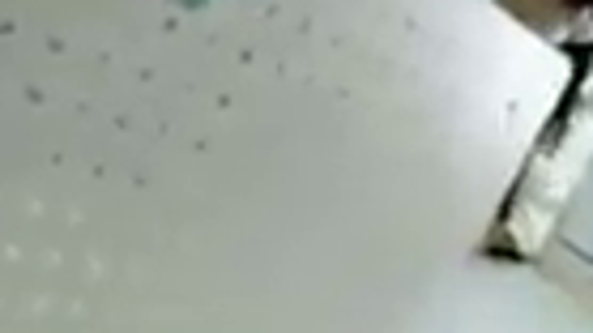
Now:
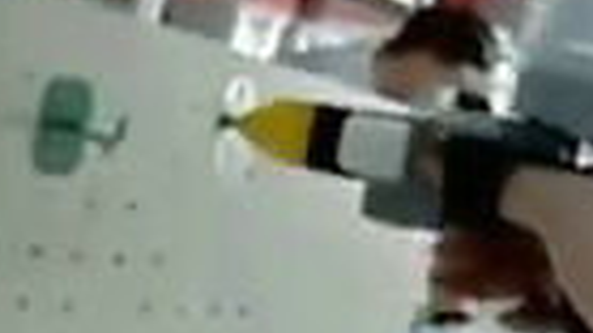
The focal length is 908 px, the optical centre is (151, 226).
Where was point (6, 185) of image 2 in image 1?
[133, 5]
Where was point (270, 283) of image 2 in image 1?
[356, 163]
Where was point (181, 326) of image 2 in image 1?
[263, 182]
